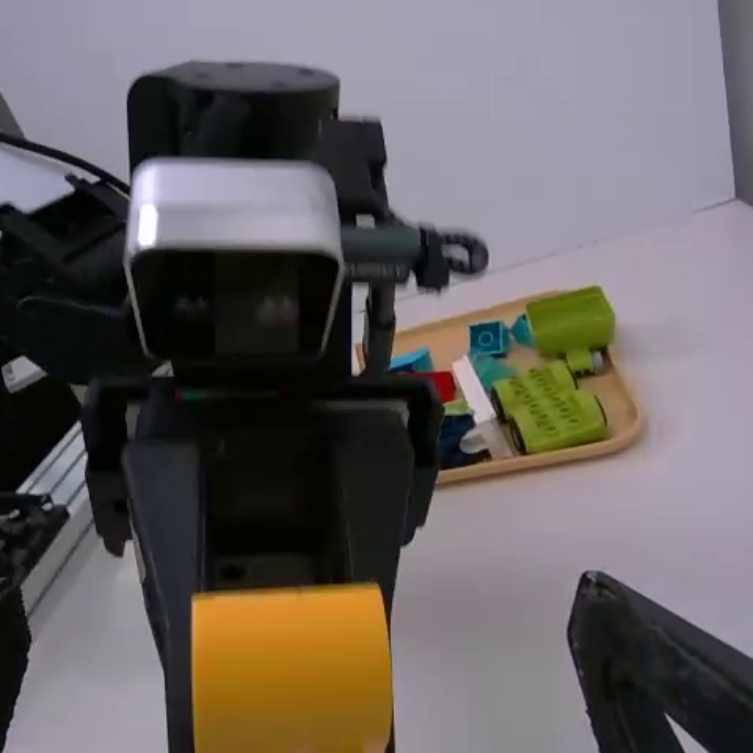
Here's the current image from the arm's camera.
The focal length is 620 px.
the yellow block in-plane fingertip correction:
0.1 cm to the left; 0.8 cm down.
